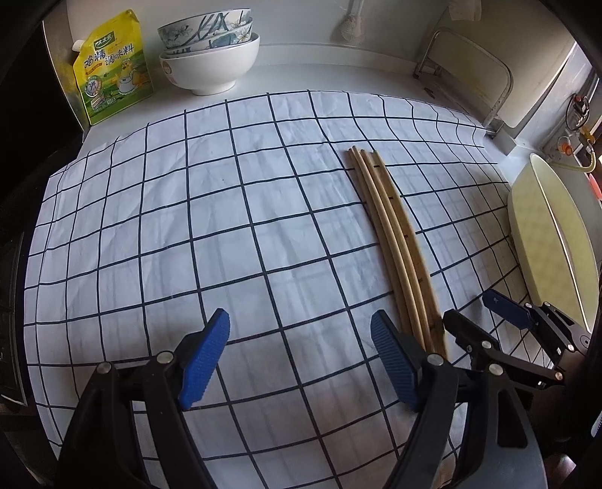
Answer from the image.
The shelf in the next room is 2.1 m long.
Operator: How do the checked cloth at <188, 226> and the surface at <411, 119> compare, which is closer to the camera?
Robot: The checked cloth at <188, 226>.
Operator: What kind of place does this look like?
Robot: It looks like a kitchen counter.
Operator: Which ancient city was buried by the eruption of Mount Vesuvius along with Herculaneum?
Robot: Pompeii was buried along with Herculaneum in AD 79.
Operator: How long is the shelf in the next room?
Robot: 2.1 m
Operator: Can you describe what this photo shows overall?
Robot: Black robotic grippers with blue pads reach over a white cloth with a dark grid pattern. A few thin wooden sticks lie on the cloth, with stacked bowls and a yellow packet behind it. A pale yellow container stands at the right.
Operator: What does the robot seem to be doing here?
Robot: It seems to be getting ready to pick up or arrange the thin wooden sticks.
